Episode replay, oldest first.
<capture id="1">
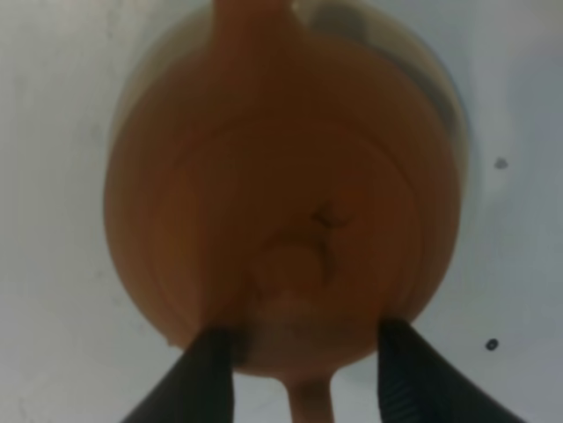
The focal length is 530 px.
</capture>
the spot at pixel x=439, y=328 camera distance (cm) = 19.6
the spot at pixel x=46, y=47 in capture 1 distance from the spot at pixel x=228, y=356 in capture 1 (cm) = 10.4
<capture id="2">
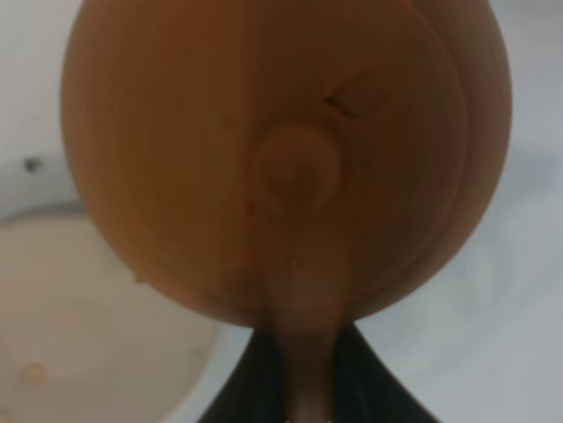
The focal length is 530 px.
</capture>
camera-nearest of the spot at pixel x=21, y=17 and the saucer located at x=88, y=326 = spot at pixel x=21, y=17
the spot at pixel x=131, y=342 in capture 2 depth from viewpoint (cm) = 22.8
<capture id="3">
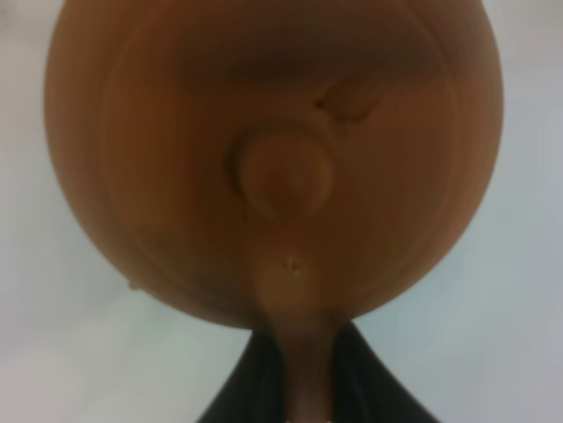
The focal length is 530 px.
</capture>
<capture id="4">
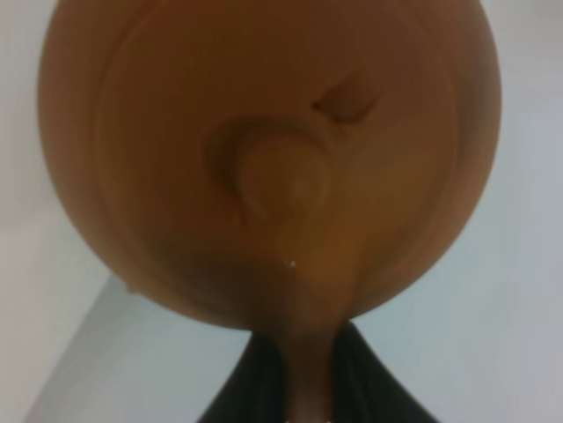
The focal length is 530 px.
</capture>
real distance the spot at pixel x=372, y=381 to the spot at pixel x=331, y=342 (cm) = 1.7
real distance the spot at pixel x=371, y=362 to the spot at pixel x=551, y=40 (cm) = 14.5
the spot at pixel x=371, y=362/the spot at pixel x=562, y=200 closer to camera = spot at pixel x=371, y=362
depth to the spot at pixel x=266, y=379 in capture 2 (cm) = 9.2
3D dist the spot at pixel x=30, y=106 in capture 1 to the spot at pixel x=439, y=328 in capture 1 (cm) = 15.6
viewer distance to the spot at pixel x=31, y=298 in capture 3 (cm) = 21.0
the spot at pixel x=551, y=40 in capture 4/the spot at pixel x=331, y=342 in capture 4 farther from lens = spot at pixel x=551, y=40 in capture 4
